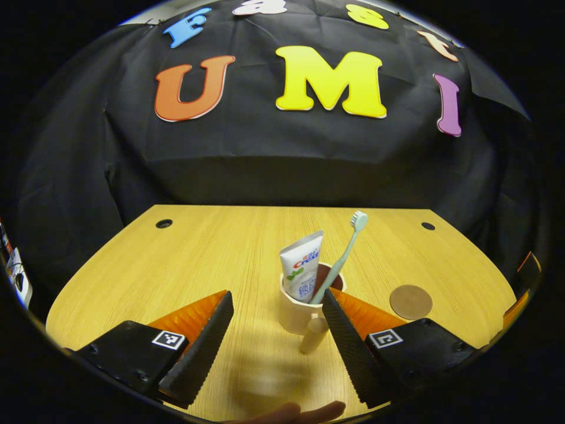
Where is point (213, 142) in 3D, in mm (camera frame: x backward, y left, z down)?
(-484, 198, -230)

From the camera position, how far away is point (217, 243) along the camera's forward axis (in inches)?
14.71

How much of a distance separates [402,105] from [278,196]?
52.7 centimetres

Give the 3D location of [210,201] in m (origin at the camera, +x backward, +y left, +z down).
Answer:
(-0.571, 0.229, -0.038)

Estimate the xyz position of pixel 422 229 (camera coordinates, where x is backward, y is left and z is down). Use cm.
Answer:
(-42.6, -40.0, 5.3)

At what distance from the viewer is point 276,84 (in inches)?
16.62

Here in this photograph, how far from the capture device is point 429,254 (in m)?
0.322

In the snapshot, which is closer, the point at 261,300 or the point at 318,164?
the point at 261,300

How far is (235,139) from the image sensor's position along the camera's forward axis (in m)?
0.483

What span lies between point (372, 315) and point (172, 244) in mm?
403

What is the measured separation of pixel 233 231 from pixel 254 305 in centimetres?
22.9

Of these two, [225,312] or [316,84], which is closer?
[225,312]

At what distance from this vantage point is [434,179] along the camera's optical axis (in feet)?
1.677

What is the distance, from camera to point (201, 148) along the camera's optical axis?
0.489 metres

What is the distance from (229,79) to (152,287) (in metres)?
0.625

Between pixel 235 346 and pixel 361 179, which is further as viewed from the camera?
pixel 361 179

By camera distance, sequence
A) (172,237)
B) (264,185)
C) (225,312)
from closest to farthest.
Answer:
1. (225,312)
2. (172,237)
3. (264,185)

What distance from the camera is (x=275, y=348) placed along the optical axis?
16.8 cm

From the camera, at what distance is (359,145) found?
473mm

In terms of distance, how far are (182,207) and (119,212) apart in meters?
0.346

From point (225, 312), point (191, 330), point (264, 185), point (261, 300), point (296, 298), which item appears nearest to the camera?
point (191, 330)

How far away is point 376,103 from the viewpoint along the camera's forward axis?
0.417 metres

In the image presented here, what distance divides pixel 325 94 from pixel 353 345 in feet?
1.900
